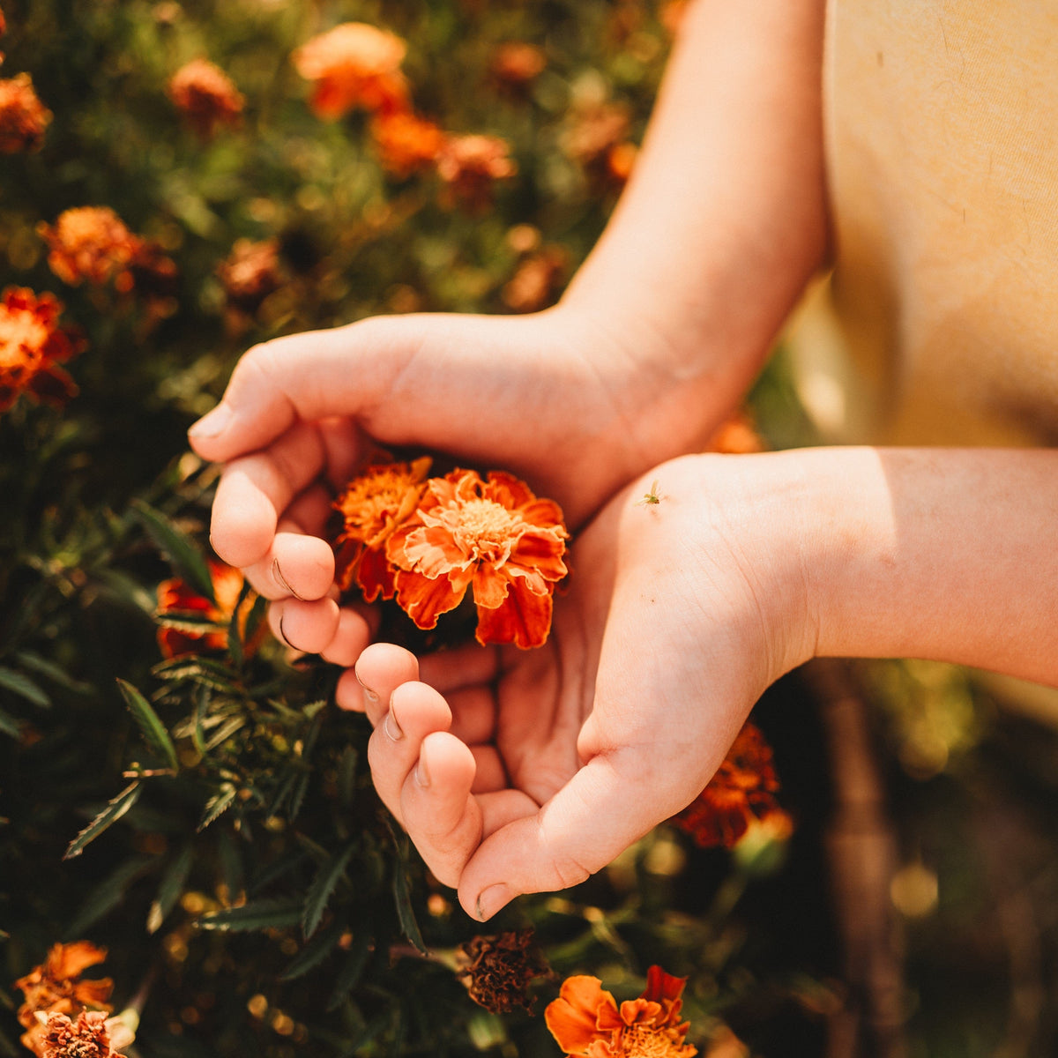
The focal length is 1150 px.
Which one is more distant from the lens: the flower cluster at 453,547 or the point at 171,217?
point at 171,217

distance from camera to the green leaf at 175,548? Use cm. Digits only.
30.9

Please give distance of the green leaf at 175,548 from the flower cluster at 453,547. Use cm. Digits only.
8.2

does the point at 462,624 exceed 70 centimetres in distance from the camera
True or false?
False.

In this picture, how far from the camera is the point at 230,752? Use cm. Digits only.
30.1

